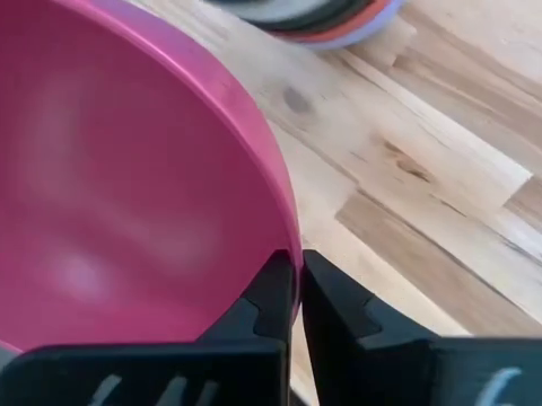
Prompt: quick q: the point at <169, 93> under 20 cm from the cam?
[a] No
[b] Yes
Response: [b] Yes

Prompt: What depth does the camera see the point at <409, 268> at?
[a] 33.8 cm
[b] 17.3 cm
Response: [a] 33.8 cm

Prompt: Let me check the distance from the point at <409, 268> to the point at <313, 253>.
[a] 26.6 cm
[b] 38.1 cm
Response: [a] 26.6 cm

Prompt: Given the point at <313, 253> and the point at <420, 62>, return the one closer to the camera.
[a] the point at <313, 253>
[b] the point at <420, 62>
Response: [a] the point at <313, 253>

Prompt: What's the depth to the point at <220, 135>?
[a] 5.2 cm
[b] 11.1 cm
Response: [b] 11.1 cm

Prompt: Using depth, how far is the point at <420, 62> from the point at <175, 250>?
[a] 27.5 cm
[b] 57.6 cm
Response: [a] 27.5 cm

